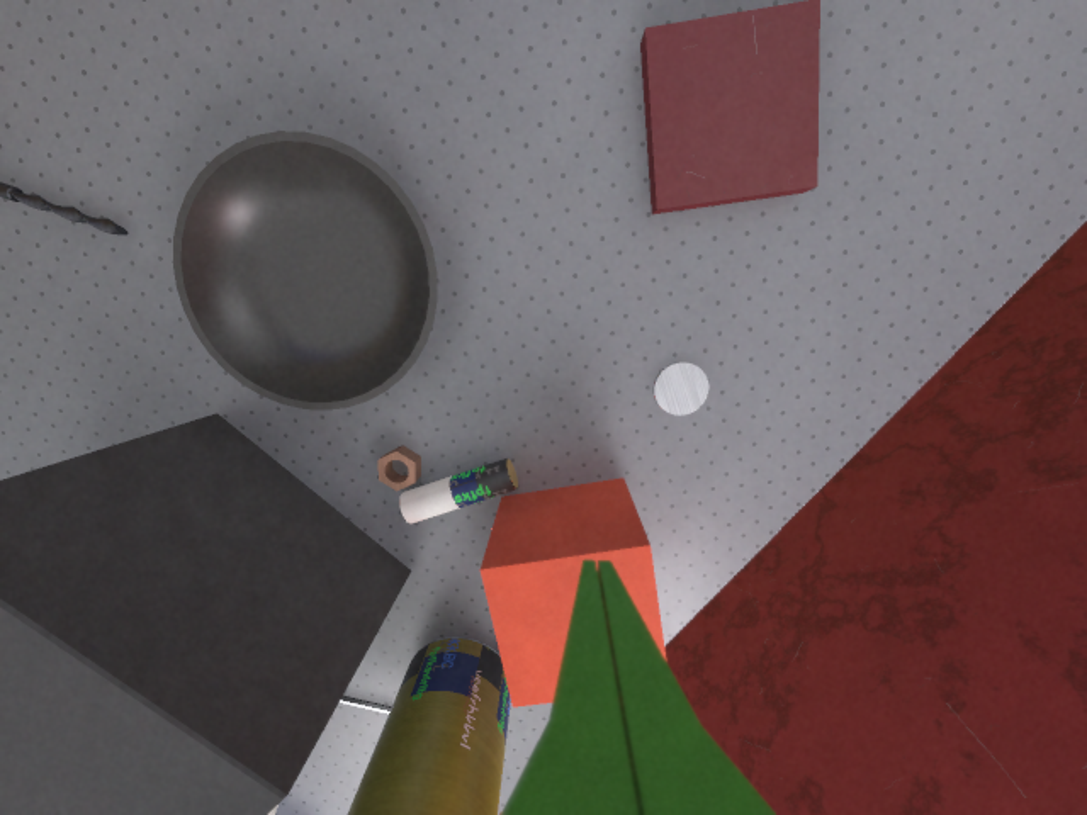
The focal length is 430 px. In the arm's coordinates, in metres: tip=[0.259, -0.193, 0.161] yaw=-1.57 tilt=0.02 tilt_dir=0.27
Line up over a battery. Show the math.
Battery: pixel (459, 491)
Where the gripper would land: (576, 436)
Offset right in the image ≈ -0.049 m
Offset up in the image ≈ -0.022 m
Image right, in the arm's axes = (cos(yaw), sin(yaw)) = (cos(-1.57), sin(-1.57)) = (0.001, -1.000)
Image up, in the arm's axes = (-sin(yaw), cos(yaw)) = (1.000, 0.001)
Move = offset right * image right + offset up * image up = -0.049 * (0.001, -1.000) + (-0.022) * (1.000, 0.001) = (-0.022, 0.049) m
New position = tip + move = (0.259, -0.193) + (-0.022, 0.049) = (0.237, -0.144) m
Distance to move = sqrt((-0.022)^2 + 0.049^2) = 0.054 m
Lined up before the move (within 0.02 m)? 0.054 >= 0.02, so no
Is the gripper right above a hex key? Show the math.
Hex key: pixel (366, 703)
Where the gripper would land: (576, 436)
Offset right in the image ≈ -0.104 m
Offset up in the image ≈ -0.147 m
Image right, in the arm's axes = (cos(yaw), sin(yaw)) = (cos(-1.57), sin(-1.57)) = (0.001, -1.000)
Image up, in the arm's axes = (-sin(yaw), cos(yaw)) = (1.000, 0.001)
Move = offset right * image right + offset up * image up = -0.104 * (0.001, -1.000) + (-0.147) * (1.000, 0.001) = (-0.147, 0.104) m
New position = tip + move = (0.259, -0.193) + (-0.147, 0.104) = (0.112, -0.089) m
Distance to move = sqrt((-0.147)^2 + 0.104^2) = 0.180 m
Lined up (within 0.02 m)? 0.180 >= 0.02, so no
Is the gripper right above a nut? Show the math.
Nut: pixel (393, 476)
Where the gripper would land: (576, 436)
Offset right in the image ≈ -0.081 m
Offset up in the image ≈ -0.020 m
Image right, in the arm's axes = (cos(yaw), sin(yaw)) = (cos(-1.57), sin(-1.57)) = (0.001, -1.000)
Image up, in the arm's axes = (-sin(yaw), cos(yaw)) = (1.000, 0.001)
Move = offset right * image right + offset up * image up = -0.081 * (0.001, -1.000) + (-0.020) * (1.000, 0.001) = (-0.020, 0.081) m
New position = tip + move = (0.259, -0.193) + (-0.020, 0.081) = (0.239, -0.112) m
Distance to move = sqrt((-0.020)^2 + 0.081^2) = 0.083 m
Lined up (within 0.02 m)? 0.083 >= 0.02, so no
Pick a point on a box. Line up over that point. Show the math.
Box: pixel (175, 627)
Where the gripper would land: (576, 436)
Offset right in the image ≈ -0.114 m
Offset up in the image ≈ -0.035 m
Image right, in the arm's axes = (cos(yaw), sin(yaw)) = (cos(-1.57), sin(-1.57)) = (0.001, -1.000)
Image up, in the arm's axes = (-sin(yaw), cos(yaw)) = (1.000, 0.001)
Move = offset right * image right + offset up * image up = -0.114 * (0.001, -1.000) + (-0.035) * (1.000, 0.001) = (-0.035, 0.114) m
New position = tip + move = (0.259, -0.193) + (-0.035, 0.114) = (0.224, -0.079) m
Distance to move = sqrt((-0.035)^2 + 0.114^2) = 0.119 m
Lined up before the move (within 0.02 m)? 0.119 >= 0.02, so no
